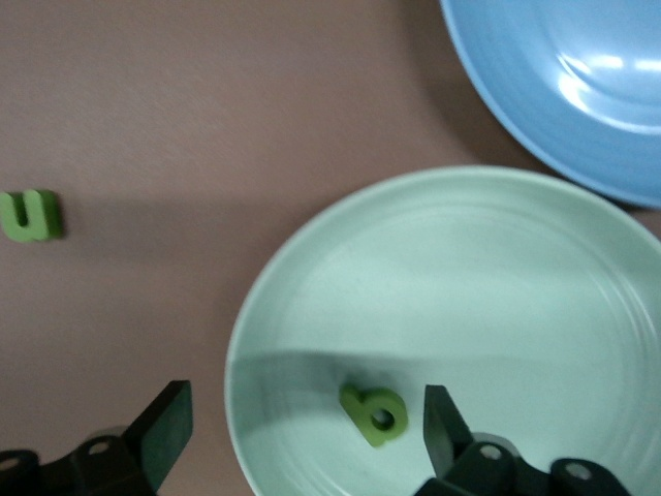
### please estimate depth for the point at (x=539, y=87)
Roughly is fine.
156 millimeters

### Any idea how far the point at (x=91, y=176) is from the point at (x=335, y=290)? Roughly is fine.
127 millimeters

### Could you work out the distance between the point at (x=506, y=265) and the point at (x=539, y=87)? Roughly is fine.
73 millimeters

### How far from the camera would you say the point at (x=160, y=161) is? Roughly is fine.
183 millimeters

